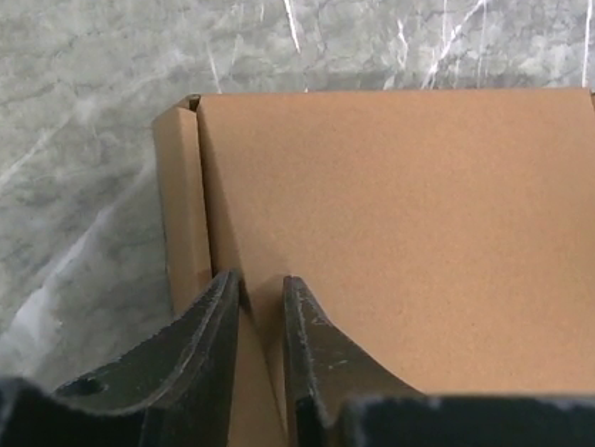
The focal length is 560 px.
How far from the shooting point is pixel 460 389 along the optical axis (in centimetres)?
18.6

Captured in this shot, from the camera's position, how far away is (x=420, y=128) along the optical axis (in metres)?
0.20

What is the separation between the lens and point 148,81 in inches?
7.14

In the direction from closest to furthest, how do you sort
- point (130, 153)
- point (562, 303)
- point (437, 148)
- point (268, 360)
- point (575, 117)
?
point (268, 360) < point (130, 153) < point (437, 148) < point (562, 303) < point (575, 117)

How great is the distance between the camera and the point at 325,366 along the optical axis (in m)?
0.09

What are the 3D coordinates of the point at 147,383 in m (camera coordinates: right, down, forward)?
(-0.021, 0.022, 0.077)

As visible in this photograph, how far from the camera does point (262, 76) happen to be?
0.665 feet

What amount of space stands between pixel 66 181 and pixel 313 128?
78 mm

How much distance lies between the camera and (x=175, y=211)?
172 mm

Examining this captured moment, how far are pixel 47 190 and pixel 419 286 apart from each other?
0.12 metres

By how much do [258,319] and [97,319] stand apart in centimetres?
5.7

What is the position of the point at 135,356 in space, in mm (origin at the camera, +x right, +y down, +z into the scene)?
(-26, 22, 90)

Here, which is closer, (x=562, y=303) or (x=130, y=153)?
(x=130, y=153)

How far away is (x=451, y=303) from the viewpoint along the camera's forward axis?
19.0 centimetres

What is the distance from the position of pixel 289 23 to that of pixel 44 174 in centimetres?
10.4

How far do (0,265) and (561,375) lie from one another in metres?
0.20

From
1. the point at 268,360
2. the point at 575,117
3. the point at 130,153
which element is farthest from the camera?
the point at 575,117

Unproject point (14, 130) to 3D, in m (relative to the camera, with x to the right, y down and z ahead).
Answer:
(-0.083, -0.027, 0.161)

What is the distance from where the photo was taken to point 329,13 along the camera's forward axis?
21.7cm

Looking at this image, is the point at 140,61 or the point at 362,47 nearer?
the point at 140,61

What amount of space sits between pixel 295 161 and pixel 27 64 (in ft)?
0.28

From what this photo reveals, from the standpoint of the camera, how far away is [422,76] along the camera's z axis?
0.24 meters

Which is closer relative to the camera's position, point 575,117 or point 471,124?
point 471,124
